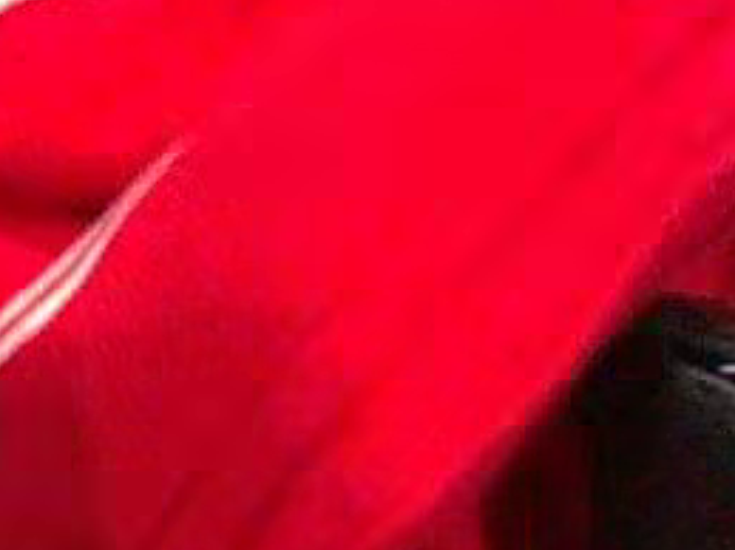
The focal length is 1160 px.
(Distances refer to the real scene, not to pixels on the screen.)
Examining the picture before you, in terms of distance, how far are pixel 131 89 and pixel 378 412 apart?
0.060m

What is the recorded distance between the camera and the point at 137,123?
0.120 meters

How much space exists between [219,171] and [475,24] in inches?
0.89

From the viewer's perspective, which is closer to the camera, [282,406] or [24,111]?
[282,406]

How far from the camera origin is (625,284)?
0.083 m

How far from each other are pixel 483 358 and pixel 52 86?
6.8 cm

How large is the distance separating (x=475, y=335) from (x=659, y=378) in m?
0.016

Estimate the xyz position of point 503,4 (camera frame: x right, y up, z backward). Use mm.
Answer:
(10, 20, -89)

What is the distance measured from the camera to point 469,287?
8.1cm

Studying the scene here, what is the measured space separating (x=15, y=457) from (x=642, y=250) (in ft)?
0.170

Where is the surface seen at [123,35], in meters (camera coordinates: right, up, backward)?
(-0.027, 0.027, -0.126)

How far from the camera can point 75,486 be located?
0.291 ft

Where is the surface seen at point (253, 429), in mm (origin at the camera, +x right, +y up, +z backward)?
(-8, -11, -80)

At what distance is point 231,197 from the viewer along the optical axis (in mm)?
89

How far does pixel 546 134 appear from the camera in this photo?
8.5 cm

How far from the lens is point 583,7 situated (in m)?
0.089

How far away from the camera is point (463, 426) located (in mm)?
76

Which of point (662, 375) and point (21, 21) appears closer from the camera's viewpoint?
point (662, 375)

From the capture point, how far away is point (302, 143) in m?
0.089

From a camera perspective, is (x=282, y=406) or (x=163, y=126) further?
(x=163, y=126)
